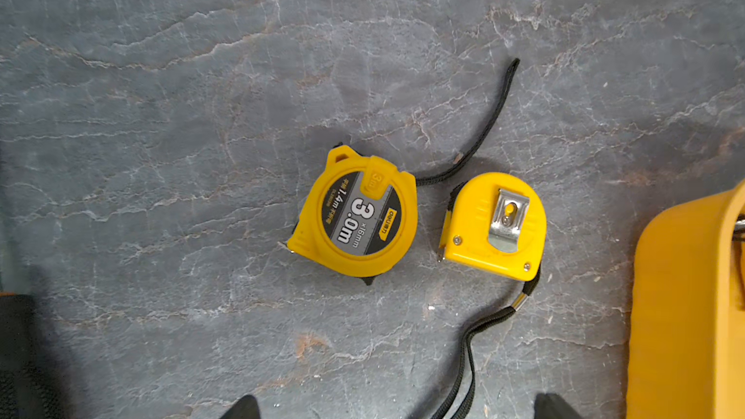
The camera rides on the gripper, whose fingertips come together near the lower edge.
Query: how far left right up down to get on the clip-up tape measure @ (494, 221)
Use a full sentence.
Result: The gripper is lined up with the clip-up tape measure @ (494, 221) once it moves 0.056 meters to the right and 0.010 meters up.
Query: Compared with the jaws, is the nut driver @ (12, 403) on the left or the right? Use a full sentence.
Result: In the photo, the nut driver @ (12, 403) is found to the left of the gripper.
Query: Estimate how much forward motion is left before the fingertips draw even with the label-up tape measure @ (356, 214). Use a full sentence.
Result: The label-up tape measure @ (356, 214) lies ahead of the gripper tips, along the gripper axis, by 0.089 meters.
Query: left or right to line up w/ the label-up tape measure @ (356, 214)? Use a full sentence.
Result: With the gripper as reference, the label-up tape measure @ (356, 214) sits to the left.
